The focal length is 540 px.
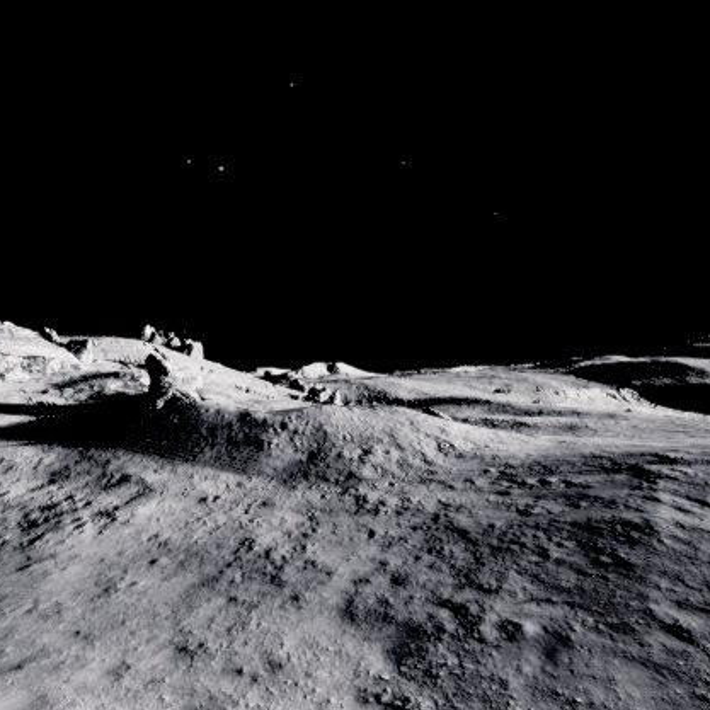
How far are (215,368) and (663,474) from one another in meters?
69.6

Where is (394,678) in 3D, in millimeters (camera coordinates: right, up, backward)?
(648, -5051, -8518)

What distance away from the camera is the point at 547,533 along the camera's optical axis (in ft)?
45.6

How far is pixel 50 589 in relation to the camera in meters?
13.7

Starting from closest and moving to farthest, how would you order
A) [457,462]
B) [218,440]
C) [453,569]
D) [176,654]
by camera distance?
[176,654] → [453,569] → [457,462] → [218,440]

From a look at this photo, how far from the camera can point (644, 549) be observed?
11.9 metres

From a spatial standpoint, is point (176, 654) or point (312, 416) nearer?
point (176, 654)

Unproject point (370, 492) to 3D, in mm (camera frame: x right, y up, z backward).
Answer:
(701, -5485, -21536)

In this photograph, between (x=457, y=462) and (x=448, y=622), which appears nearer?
(x=448, y=622)

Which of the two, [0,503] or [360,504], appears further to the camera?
[0,503]

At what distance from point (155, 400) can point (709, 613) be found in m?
31.6

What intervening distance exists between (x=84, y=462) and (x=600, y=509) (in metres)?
24.4

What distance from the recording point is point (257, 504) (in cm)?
2076

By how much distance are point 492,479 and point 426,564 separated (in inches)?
377

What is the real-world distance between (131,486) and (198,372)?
156 feet

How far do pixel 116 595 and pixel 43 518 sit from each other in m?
9.66

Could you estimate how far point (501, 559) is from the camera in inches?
507

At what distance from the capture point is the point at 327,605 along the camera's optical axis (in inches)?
448

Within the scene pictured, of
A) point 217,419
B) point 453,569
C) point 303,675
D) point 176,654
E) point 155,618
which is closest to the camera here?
point 303,675

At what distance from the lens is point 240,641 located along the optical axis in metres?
10.1

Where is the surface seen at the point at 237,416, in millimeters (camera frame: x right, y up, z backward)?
(-6712, -3674, -32657)

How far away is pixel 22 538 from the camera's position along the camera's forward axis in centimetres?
1849

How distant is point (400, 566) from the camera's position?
13172 mm
